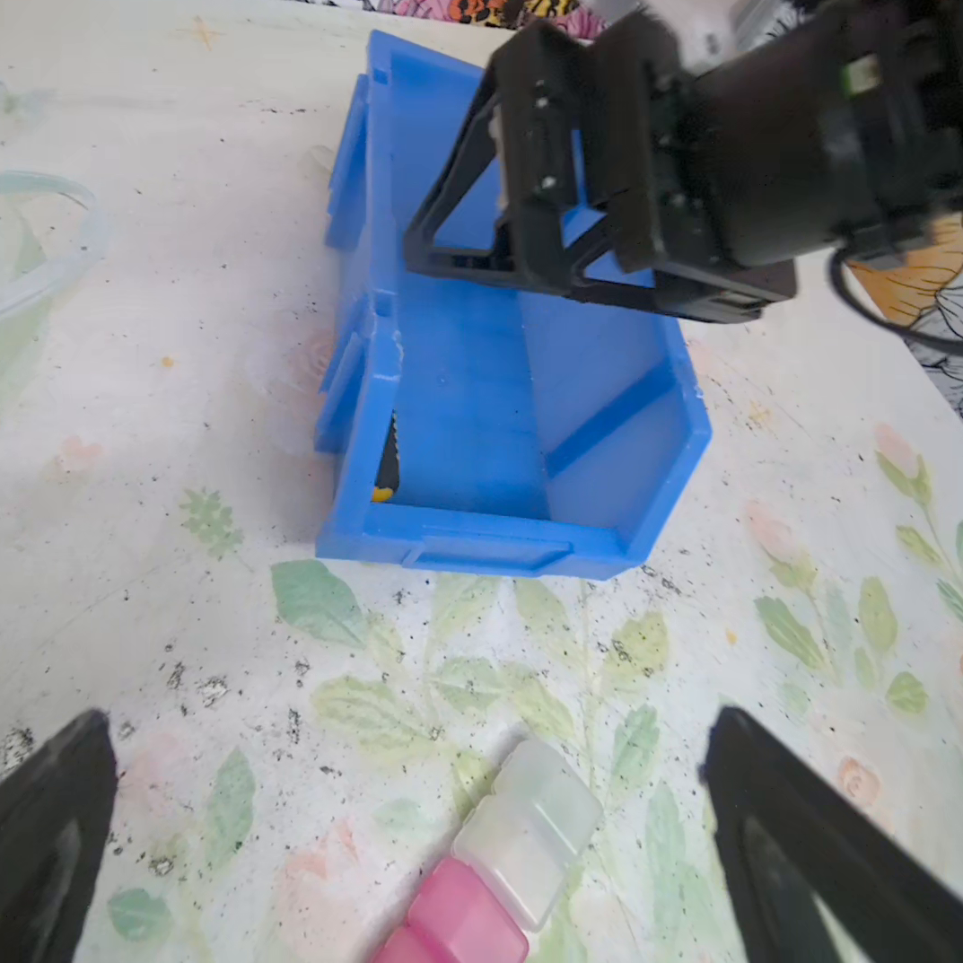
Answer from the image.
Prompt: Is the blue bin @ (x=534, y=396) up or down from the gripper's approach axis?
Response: Down

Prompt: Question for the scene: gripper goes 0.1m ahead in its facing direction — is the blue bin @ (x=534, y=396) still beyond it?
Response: Yep

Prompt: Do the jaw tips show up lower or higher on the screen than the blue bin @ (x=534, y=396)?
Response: Lower

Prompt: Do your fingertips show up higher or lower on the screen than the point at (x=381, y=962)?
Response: Higher

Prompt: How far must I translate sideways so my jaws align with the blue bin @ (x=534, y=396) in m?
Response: Right by 0.069m

